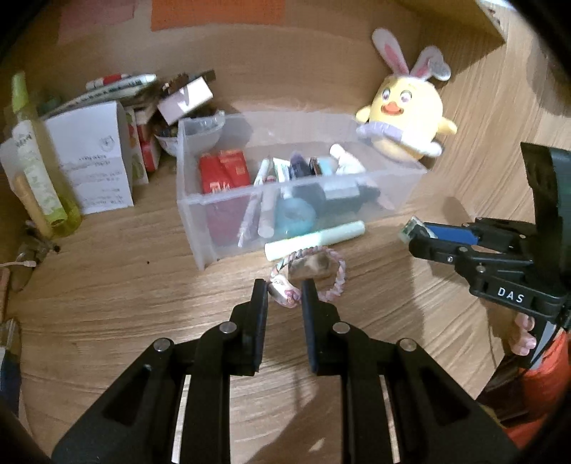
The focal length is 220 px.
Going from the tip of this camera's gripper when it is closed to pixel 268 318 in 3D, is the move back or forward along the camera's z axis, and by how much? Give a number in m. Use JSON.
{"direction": "forward", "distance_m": 0.030}

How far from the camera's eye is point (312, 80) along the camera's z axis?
334 mm

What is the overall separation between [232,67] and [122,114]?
0.654 ft

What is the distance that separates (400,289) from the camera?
189 mm

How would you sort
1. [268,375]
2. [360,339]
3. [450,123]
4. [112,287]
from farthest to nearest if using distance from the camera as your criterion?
[450,123]
[112,287]
[268,375]
[360,339]

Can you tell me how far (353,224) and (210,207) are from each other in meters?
0.147

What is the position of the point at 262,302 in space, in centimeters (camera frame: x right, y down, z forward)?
(-1.0, 3.3, 9.6)

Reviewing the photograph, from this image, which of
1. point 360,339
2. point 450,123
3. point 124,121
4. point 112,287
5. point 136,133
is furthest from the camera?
point 450,123

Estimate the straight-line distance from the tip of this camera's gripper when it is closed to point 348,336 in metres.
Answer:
0.065

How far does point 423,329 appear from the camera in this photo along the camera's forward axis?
0.159 meters

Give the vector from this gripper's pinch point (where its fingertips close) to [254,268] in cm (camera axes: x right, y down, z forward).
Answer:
(-2.7, -0.1, 6.0)

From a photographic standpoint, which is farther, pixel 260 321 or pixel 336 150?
pixel 336 150

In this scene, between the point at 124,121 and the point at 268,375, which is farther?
the point at 124,121

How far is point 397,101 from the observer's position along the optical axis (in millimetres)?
302

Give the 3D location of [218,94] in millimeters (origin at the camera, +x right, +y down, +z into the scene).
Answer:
(-110, -226, 302)

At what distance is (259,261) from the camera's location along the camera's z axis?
0.196 m

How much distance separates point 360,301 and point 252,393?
4.63 inches

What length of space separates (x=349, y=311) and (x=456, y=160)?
39.3 cm

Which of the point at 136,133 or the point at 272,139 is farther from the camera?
the point at 272,139

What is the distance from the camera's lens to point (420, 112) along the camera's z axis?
0.285m

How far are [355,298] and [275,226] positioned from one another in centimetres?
9.4

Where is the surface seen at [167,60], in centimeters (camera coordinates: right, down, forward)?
(-18.1, -26.0, 22.3)

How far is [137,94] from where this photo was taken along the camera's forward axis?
0.162 metres

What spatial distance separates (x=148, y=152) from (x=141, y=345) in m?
0.229

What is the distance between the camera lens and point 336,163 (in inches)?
13.17

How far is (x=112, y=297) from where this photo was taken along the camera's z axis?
0.146m

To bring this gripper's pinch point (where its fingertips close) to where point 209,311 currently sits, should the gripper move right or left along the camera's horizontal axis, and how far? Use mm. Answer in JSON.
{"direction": "left", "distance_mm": 59}
